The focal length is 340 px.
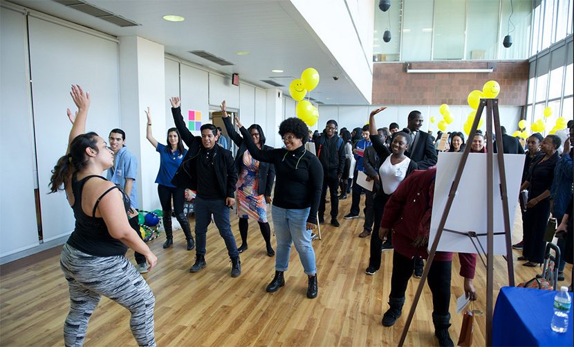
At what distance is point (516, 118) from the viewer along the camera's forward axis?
14969 mm

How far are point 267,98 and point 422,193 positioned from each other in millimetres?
9689

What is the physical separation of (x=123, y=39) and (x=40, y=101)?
1.65 meters

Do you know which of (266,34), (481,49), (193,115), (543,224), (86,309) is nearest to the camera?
(86,309)

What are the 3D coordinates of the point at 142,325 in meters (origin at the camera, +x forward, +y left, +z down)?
(2.01, 0.86, 0.90)

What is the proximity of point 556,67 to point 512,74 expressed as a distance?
10.0ft

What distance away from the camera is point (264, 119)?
11.4 metres

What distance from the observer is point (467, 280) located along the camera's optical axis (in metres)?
2.36

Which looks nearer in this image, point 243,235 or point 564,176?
point 564,176

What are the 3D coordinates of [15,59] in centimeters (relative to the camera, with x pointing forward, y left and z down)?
(385, 308, -129)

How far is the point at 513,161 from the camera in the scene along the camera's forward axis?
6.28 feet

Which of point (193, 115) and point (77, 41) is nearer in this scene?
point (77, 41)

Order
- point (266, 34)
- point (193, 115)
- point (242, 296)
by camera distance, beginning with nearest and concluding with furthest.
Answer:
1. point (242, 296)
2. point (266, 34)
3. point (193, 115)

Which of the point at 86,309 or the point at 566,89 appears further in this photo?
the point at 566,89

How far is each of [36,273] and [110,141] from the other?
162 centimetres

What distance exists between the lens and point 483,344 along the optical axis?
2.53 m

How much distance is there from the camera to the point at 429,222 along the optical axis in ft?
7.51

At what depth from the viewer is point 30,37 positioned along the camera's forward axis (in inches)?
158

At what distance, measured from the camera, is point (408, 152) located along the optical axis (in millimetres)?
4160

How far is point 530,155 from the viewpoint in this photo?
521cm

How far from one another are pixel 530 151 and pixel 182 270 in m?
5.19

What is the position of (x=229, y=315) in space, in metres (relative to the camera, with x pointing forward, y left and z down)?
(2.95, 0.50, 1.23)

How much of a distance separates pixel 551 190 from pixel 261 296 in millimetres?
3302
